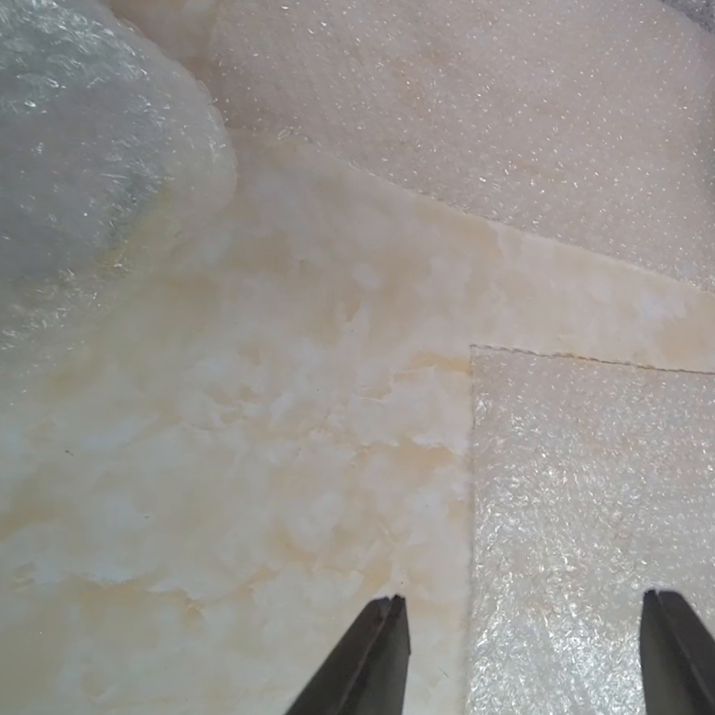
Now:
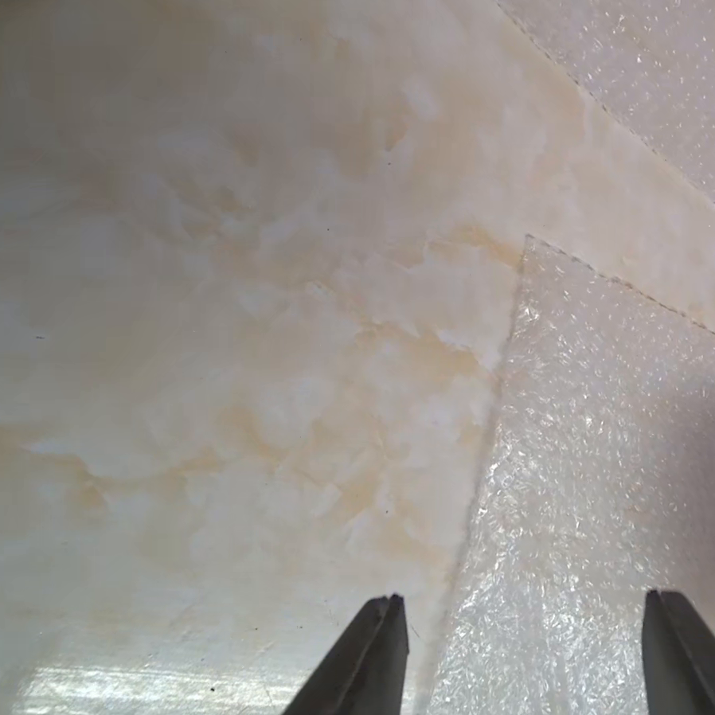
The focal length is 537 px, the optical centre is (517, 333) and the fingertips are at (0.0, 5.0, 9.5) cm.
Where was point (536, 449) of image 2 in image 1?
[511, 507]
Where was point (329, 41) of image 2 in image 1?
[293, 264]
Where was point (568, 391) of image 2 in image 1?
[528, 455]
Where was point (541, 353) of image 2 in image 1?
[500, 432]
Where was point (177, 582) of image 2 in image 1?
[259, 663]
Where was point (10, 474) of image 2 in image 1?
[142, 609]
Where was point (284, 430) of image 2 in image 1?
[313, 539]
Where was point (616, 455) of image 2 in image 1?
[588, 495]
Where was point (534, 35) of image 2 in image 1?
[442, 200]
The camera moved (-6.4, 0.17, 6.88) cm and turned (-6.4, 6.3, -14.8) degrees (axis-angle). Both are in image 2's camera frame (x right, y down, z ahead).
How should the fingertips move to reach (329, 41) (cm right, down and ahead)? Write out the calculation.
In image 1: (293, 264)
Lens distortion: small, but non-square pixels can throw off triangulation
Depth by eye ≈ 19.3 cm
Right of the camera ≈ -6.8 cm
Down from the camera ≈ -9.9 cm
Offset = (right, down, depth) − fingertips = (-6.8, -9.9, 19.3) − (0.0, 5.0, 9.5) = (-6.8, -14.9, 9.8) cm
Between the fingers? no
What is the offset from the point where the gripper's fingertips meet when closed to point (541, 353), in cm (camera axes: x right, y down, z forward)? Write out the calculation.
In image 1: (500, 432)
Lens distortion: small
Without the rotation = (500, 432) rotated by (6.4, -6.3, 14.8) degrees = (425, 357)
Shift in x = 425 − 541 = -116 px
Pixels from centre = 425 − 517 = -92 px
Depth = (focal length × move right − pixels from centre × move ahead) ÷ shift = (537 × (-6.4) − (-92) × 6.88) ÷ (-116) = (-3436.8 − (-632.96)) ÷ (-116) = -2803.84 ÷ (-116) = 24.2 cm
Right of the camera = (x − centre x) × depth ÷ focal length = (541 − 517) × 24.2 ÷ 537 = 1.1 cm
Down from the camera = (y − centre y) × depth ÷ focal length = (353 − 333) × 24.2 ÷ 537 = 0.9 cm
Offset = (right, down, depth) − fingertips = (1.1, 0.9, 24.2) − (0.0, 5.0, 9.5) = (1.1, -4.1, 14.7) cm
Between the fingers? no
